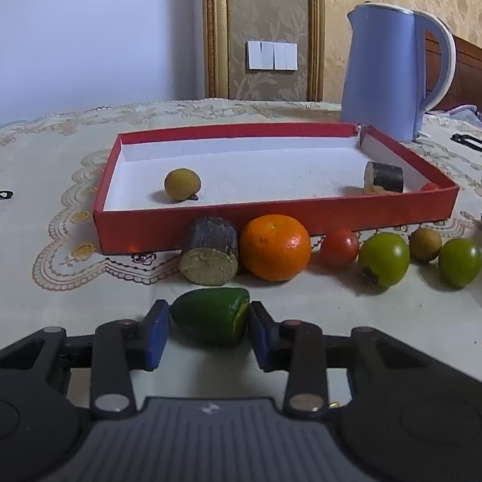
Question: In a selfie-style mirrored version of this photo, is the green fruit located at x=383, y=258 on the left side?
a: yes b: no
Answer: a: yes

Question: If I drag the orange fruit located at x=275, y=244 straight away from the green fruit located at x=383, y=258, which way does it move in the image, right or left?
a: left b: right
Answer: a: left

Question: Mirror this picture across its horizontal midline: is the red cherry tomato located at x=339, y=248 now right or left of centre?
a: left b: right
Answer: b: right

